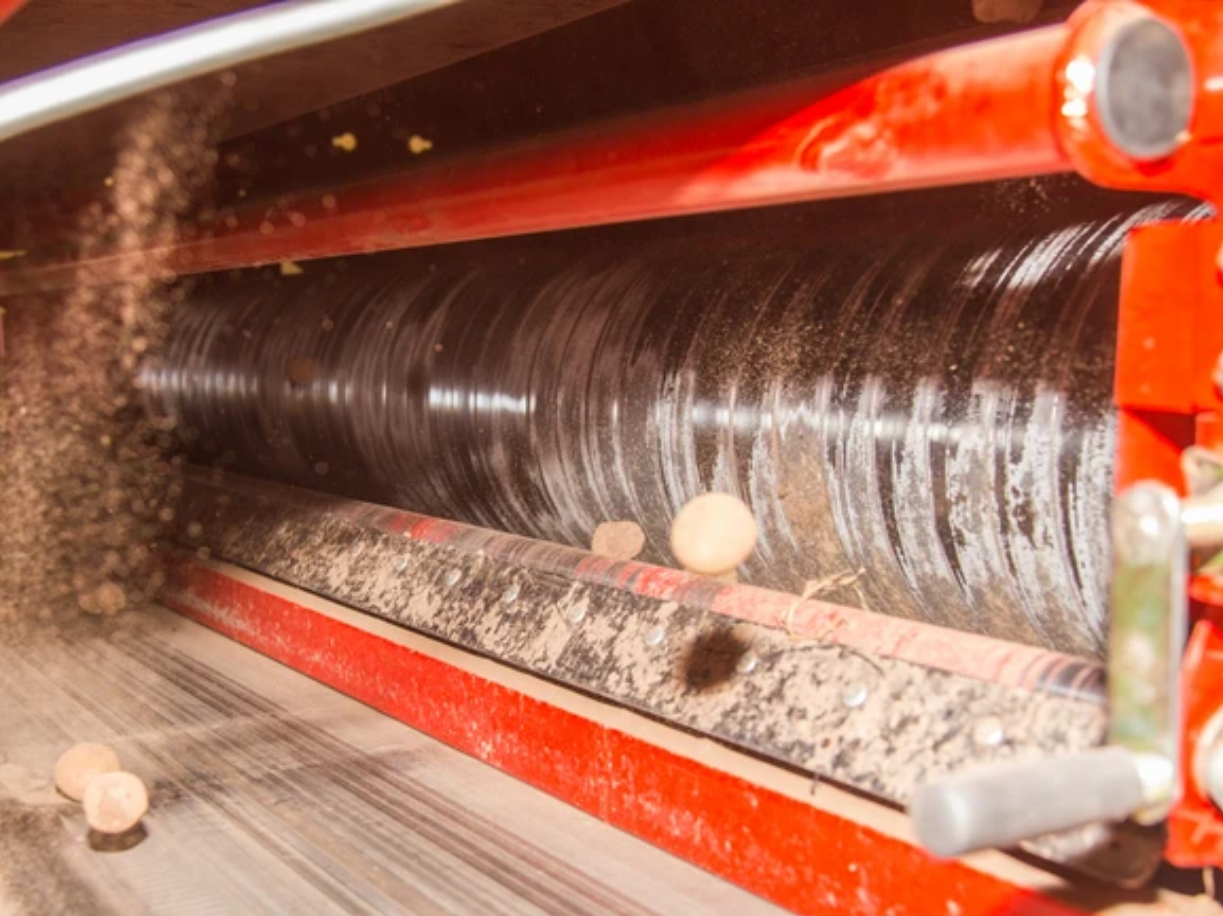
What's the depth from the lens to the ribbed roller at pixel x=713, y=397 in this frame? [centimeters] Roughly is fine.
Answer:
approx. 155 cm
